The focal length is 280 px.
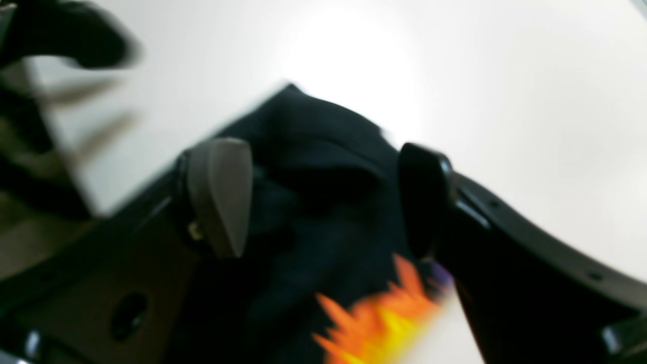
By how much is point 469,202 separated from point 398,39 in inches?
10.14

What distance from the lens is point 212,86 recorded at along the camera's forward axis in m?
0.251

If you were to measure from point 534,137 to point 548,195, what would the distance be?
0.055m

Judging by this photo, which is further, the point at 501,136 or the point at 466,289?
the point at 501,136

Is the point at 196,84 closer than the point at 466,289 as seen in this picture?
No

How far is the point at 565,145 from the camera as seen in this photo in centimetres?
25.0

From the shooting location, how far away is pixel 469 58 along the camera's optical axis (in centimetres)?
27.5

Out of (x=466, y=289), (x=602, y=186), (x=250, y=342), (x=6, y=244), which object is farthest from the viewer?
(x=6, y=244)

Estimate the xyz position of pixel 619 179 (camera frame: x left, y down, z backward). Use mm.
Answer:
(-263, -3, -242)

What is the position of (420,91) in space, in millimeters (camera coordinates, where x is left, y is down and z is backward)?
(-90, -86, -260)

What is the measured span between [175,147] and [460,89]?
26.2 centimetres

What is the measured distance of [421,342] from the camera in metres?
0.196

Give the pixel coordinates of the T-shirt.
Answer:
(324,152)

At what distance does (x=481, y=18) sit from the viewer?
29.3cm

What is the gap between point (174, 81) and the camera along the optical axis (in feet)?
0.822

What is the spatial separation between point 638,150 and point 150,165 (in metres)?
0.435

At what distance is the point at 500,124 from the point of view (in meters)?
0.254

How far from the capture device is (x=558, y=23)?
29.8 cm
